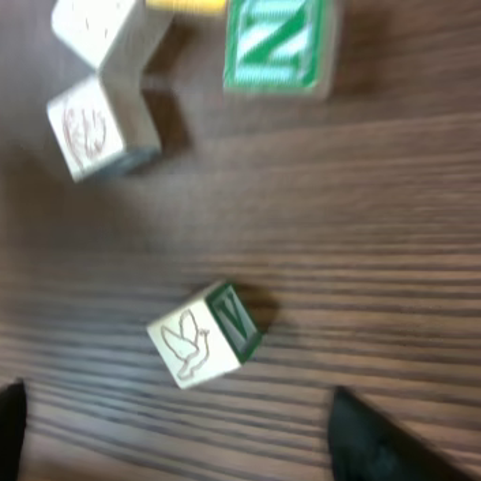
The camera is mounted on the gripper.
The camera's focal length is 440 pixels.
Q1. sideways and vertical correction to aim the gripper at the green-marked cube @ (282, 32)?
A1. 31 mm right, 74 mm up

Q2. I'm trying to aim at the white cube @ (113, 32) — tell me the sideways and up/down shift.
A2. 23 mm left, 75 mm up

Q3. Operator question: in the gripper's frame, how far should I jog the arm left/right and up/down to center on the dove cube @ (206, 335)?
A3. 11 mm right, 29 mm down

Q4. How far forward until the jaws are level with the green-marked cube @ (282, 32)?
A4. 75 mm

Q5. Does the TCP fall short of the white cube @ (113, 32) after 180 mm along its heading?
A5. No

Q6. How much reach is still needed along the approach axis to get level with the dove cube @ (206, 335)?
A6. 65 mm

